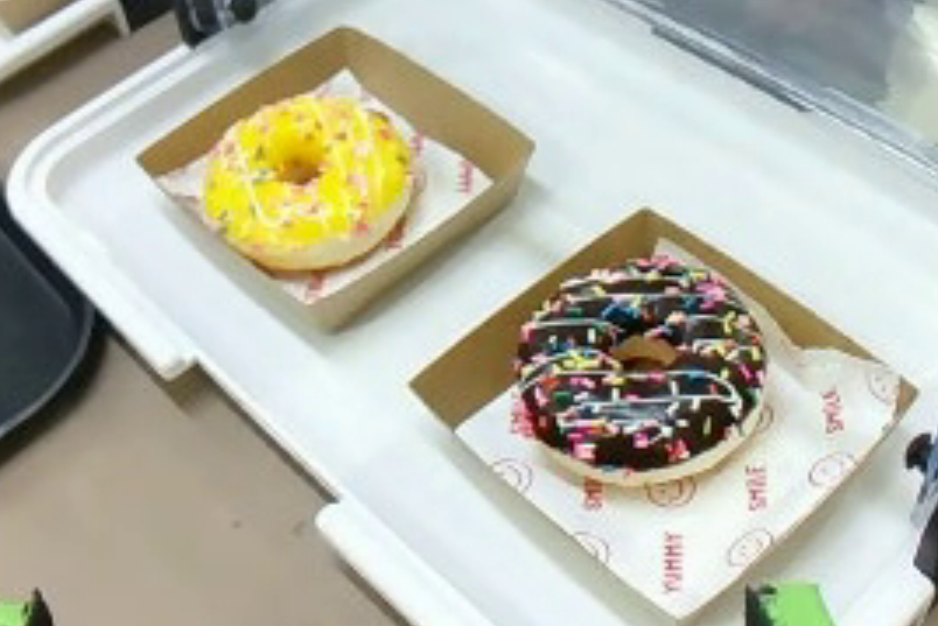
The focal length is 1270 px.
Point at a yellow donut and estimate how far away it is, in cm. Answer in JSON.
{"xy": [313, 176], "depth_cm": 56.5}
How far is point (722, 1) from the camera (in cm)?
36.5
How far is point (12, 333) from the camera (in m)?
0.556
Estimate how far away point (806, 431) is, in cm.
45.6
